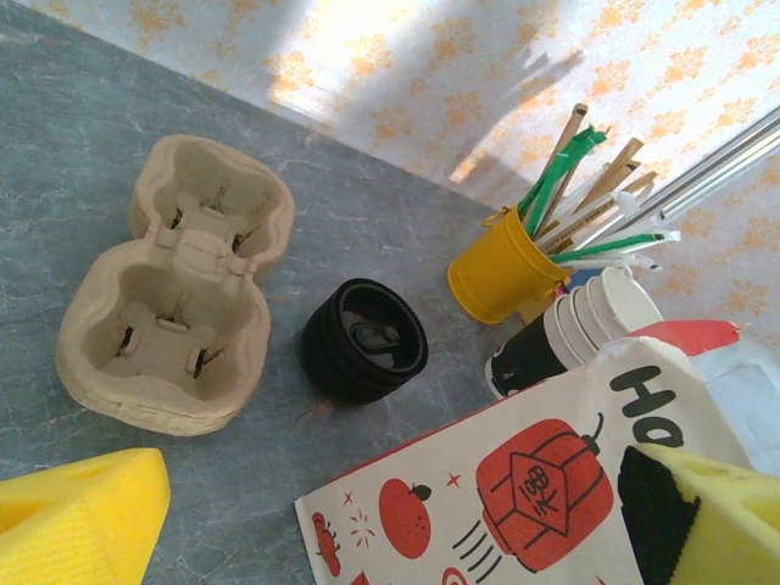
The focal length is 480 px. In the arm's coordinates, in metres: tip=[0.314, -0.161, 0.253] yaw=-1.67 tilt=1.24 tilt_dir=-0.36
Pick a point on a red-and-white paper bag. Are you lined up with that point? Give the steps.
Red-and-white paper bag: at (512, 488)
Going straight down, the gripper lands: below the image
Offset right in the image ~ 0.101 m
Offset up in the image ~ 0.030 m
Image right, in the arm's axes = (cos(yaw), sin(yaw)) = (cos(-1.67), sin(-1.67)) = (-0.099, -0.995)
Image up, in the arm's axes = (-sin(yaw), cos(yaw)) = (0.995, -0.099)
Move = offset right * image right + offset up * image up = 0.101 * (-0.099, -0.995) + 0.030 * (0.995, -0.099) = (0.020, -0.103) m
New position = tip + move = (0.314, -0.161) + (0.020, -0.103) = (0.334, -0.264) m
Distance to move = sqrt(0.020**2 + (-0.103)**2) = 0.105 m
Lined up (within 0.02 m)? 0.105 >= 0.02, so no
